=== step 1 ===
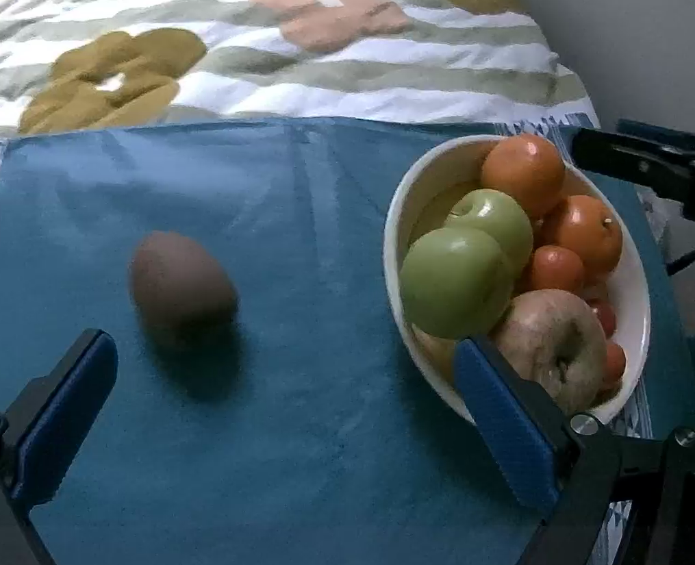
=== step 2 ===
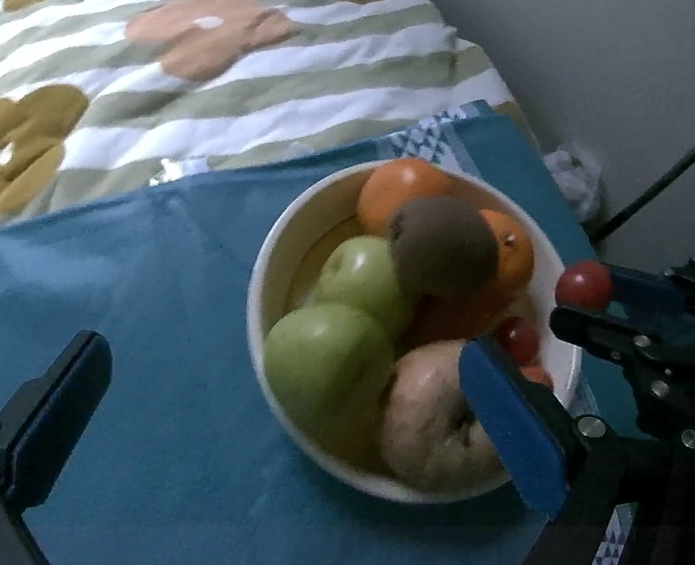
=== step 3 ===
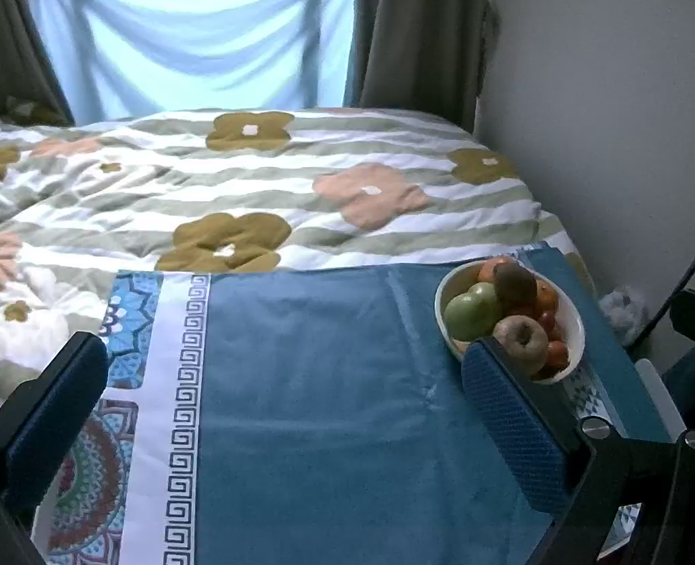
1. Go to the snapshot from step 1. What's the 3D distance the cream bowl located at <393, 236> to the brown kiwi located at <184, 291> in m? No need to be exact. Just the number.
0.11
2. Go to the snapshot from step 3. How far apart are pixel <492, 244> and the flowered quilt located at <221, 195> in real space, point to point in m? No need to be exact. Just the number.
0.65
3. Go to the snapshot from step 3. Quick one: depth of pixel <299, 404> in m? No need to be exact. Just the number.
0.41
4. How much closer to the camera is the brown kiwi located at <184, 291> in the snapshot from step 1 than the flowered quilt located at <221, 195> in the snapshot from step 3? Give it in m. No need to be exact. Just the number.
0.79
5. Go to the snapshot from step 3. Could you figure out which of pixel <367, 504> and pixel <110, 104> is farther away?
pixel <110, 104>
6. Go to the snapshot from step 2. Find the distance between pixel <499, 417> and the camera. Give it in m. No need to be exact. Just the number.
0.10
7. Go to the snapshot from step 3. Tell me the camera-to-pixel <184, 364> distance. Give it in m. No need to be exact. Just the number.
0.42
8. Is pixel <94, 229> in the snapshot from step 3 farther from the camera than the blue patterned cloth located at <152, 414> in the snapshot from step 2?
Yes
